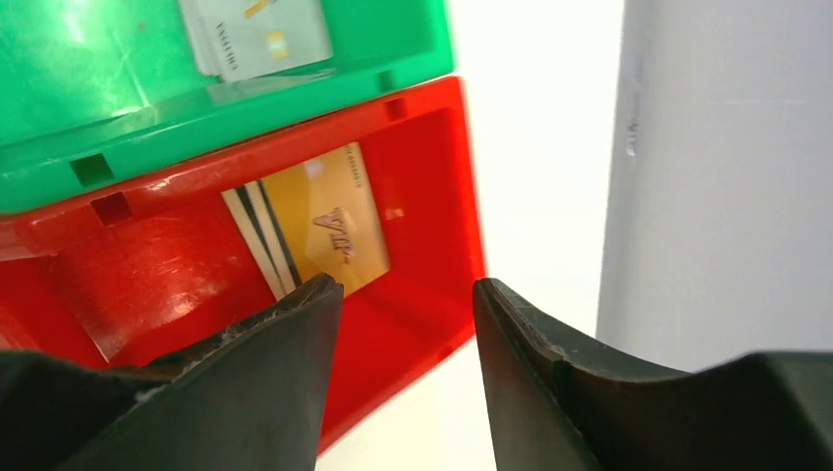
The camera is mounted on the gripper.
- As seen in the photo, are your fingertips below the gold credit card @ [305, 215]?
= yes
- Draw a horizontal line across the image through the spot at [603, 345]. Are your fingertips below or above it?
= above
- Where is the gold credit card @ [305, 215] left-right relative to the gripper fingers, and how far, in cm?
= left 5.1
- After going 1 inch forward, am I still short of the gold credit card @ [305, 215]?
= yes
